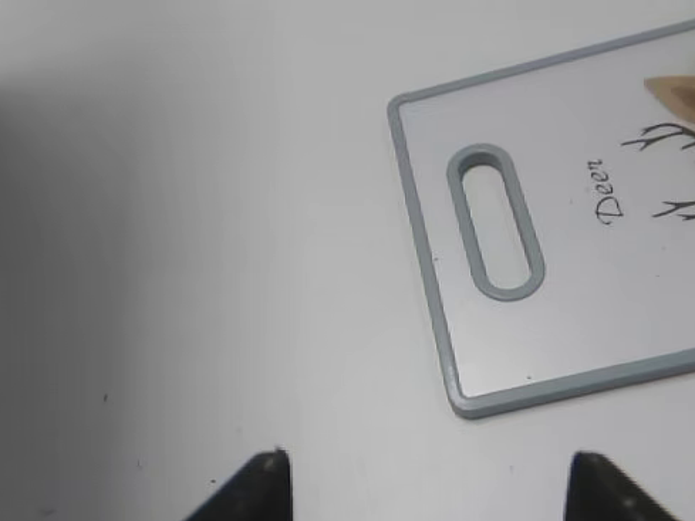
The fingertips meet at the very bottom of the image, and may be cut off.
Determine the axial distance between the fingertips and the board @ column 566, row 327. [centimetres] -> 23.3 centimetres
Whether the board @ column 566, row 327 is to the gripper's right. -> yes
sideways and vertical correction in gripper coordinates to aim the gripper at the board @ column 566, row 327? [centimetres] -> 7.4 centimetres to the right; 5.7 centimetres down
